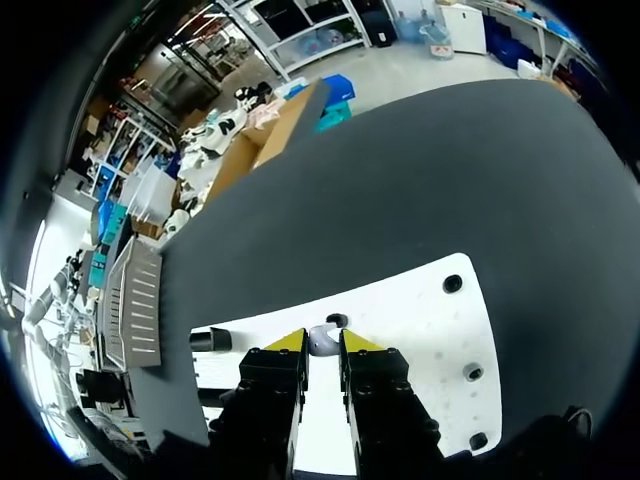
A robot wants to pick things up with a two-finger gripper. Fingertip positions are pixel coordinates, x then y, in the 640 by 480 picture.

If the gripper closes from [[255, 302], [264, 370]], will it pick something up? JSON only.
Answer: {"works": false, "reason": "misses"}

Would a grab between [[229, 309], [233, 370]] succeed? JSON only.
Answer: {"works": true}

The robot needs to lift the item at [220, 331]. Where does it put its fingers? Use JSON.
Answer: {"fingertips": [[232, 374], [234, 305]]}

